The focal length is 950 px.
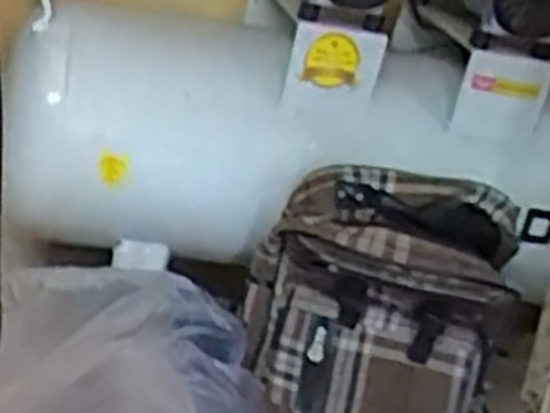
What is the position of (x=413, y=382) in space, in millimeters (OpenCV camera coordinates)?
(162, 209, 1154)

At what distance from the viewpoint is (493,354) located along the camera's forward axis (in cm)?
119.1

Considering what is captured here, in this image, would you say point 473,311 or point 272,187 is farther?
point 272,187

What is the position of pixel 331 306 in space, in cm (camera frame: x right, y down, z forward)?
(6.5, 11.9, 115.0)

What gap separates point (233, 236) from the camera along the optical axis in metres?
1.25

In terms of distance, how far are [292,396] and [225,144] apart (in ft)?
1.08

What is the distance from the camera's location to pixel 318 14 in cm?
111.0

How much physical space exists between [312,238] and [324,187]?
0.279 ft

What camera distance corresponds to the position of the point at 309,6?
111.3cm

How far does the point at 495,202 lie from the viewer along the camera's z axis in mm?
1157

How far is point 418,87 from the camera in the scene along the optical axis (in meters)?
1.20

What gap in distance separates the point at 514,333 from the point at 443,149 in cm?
23.7

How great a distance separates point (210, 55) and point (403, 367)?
0.46 metres

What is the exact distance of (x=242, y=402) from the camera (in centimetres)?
106.1

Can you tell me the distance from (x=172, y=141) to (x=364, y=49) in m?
0.27

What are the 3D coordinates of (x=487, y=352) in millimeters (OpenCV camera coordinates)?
(250, 175, 1182)

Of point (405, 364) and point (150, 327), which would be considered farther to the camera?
point (405, 364)

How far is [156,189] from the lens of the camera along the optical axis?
1248 mm

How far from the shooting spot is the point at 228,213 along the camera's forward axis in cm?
124.2

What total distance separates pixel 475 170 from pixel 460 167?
0.063 ft

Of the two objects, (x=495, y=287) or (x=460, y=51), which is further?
(x=460, y=51)
